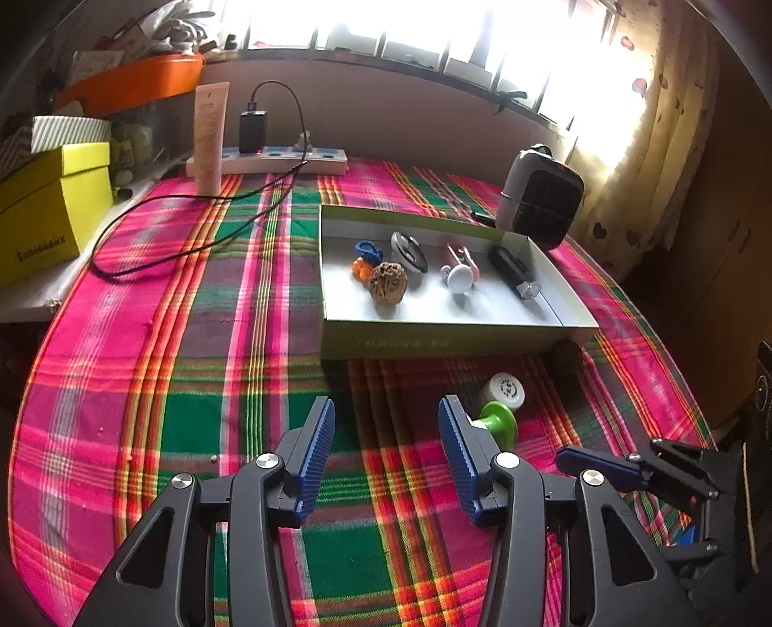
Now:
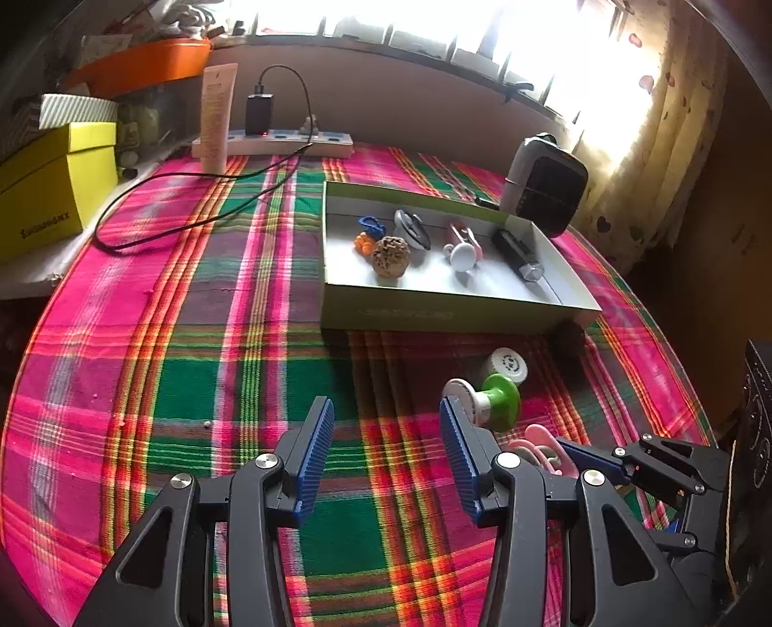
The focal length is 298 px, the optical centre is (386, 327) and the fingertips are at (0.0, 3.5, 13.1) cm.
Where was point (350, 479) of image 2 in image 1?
[353, 508]
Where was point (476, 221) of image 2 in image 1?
[472, 239]
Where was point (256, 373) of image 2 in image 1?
[259, 407]
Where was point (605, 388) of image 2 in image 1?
[603, 404]
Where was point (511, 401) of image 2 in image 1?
[508, 428]
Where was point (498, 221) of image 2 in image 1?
[494, 238]
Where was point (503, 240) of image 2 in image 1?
[500, 258]
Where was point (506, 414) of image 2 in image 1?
[503, 440]
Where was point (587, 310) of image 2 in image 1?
[584, 327]
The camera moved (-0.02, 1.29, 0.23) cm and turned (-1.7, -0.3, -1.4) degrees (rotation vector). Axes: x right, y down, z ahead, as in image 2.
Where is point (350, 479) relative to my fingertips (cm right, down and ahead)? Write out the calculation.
Same point in image 1: (353, 508)
Lens distortion: too large to triangulate
Depth by eye ≈ 12.6 cm
Right of the camera ≈ -1.7 cm
Down from the camera ≈ 7.1 cm
Offset = (right, down, depth) - fingertips = (-1.7, 7.1, 12.6) - (0.0, 3.5, 13.1) = (-1.7, 3.6, -0.5) cm
If I closed now, would that point be between the fingertips? no
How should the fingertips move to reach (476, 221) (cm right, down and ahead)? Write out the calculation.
Same point in image 1: (472, 239)
Lens distortion: too large to triangulate
Depth by eye ≈ 29.9 cm
Right of the camera ≈ 9.8 cm
Down from the camera ≈ -11.5 cm
Offset = (right, down, depth) - fingertips = (9.8, -11.5, 29.9) - (0.0, 3.5, 13.1) = (9.8, -15.0, 16.8) cm
If I closed now, would that point be between the fingertips? no
